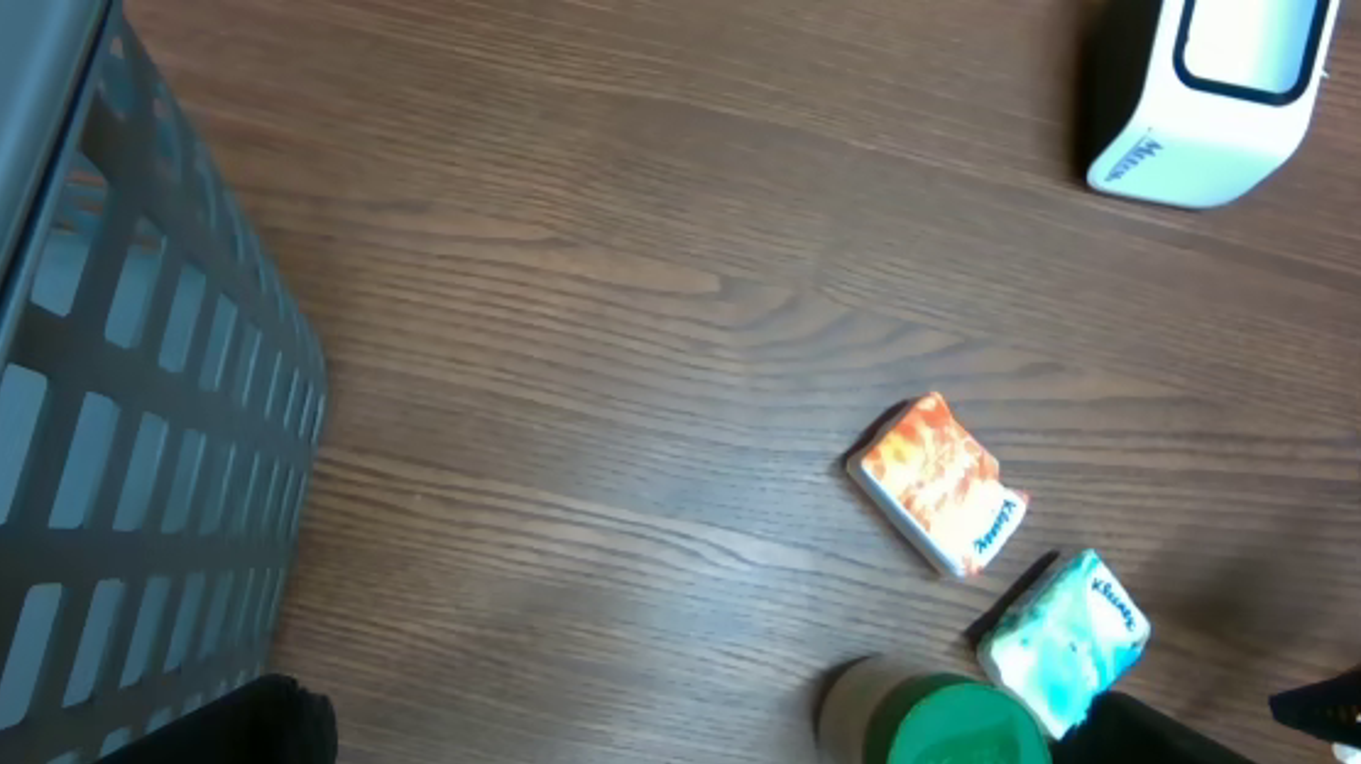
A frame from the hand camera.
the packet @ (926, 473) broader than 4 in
no
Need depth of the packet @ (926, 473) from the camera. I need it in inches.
The packet @ (926, 473) sits about 14.4 in away.
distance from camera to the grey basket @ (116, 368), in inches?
Around 6.1 in.
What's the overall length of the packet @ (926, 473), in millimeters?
77 mm or so.
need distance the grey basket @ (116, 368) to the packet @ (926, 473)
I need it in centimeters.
Just about 30.6 cm.
